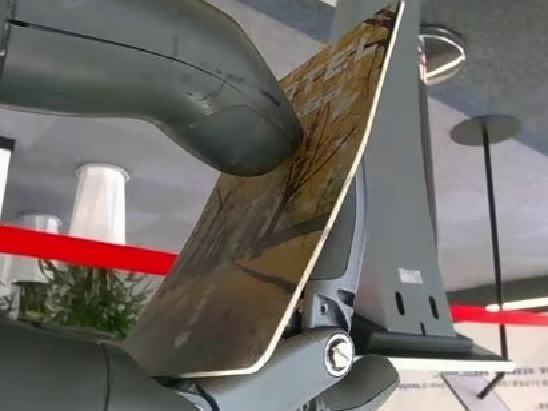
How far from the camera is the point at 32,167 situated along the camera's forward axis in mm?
2864

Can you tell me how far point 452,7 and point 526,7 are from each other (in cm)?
22.2

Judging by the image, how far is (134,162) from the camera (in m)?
2.802

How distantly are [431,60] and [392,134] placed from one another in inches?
30.23

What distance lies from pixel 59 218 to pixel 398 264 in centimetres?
290.5

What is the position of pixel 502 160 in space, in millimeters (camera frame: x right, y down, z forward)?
(1124, -218, 2828)

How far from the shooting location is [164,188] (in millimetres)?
3141

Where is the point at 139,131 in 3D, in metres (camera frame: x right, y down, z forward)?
(-0.578, -0.317, 2.489)

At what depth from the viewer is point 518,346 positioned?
5243 mm

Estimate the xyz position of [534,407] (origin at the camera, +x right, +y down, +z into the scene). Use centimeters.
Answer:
(230.7, 179.3, 499.0)

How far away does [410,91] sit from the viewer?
1.377 m

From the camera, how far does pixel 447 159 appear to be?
2.785 metres

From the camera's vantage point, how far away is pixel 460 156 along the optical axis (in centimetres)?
276.3

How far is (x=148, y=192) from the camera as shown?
320.2 centimetres

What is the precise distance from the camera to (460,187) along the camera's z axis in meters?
3.152
